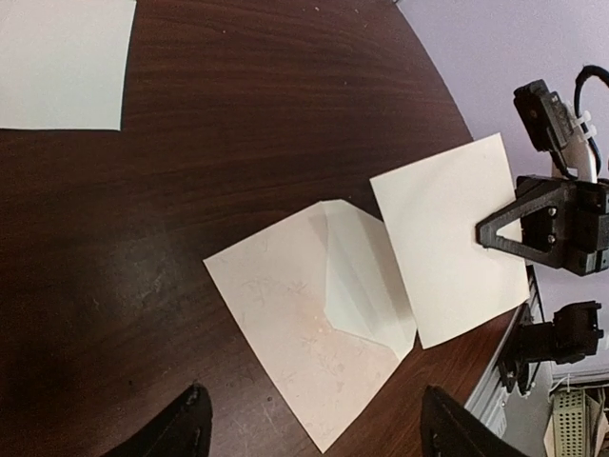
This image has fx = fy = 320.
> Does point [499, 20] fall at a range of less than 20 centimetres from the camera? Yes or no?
no
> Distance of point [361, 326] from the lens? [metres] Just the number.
0.25
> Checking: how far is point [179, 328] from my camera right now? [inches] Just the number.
7
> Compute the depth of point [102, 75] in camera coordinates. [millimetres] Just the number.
170
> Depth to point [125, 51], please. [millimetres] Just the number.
184
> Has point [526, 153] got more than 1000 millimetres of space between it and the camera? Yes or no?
no
